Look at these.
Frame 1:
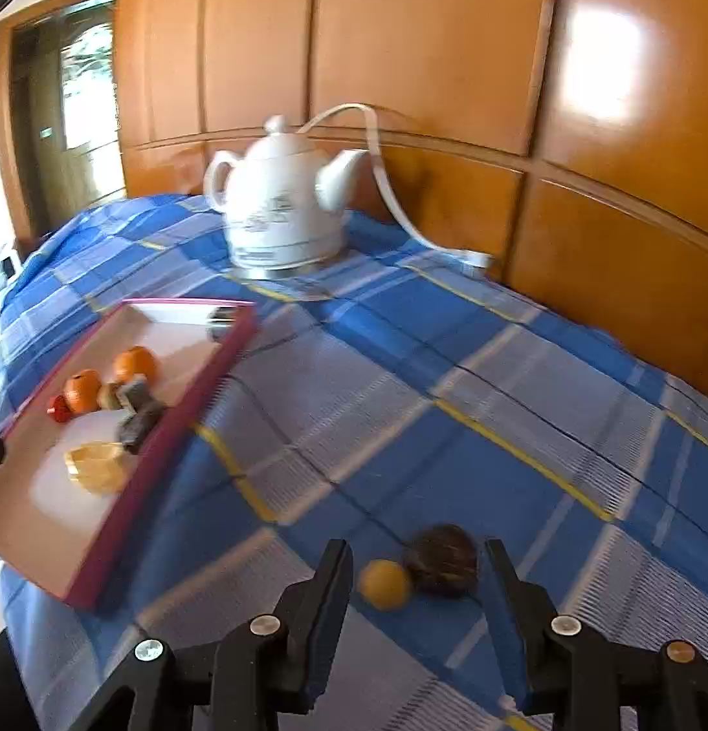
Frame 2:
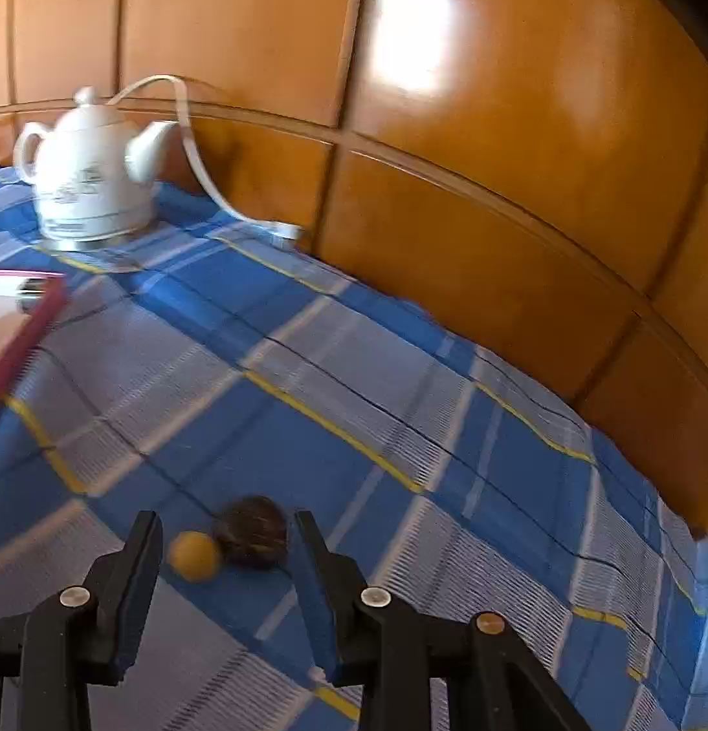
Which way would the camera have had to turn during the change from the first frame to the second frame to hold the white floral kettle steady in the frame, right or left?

left

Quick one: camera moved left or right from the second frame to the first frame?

left

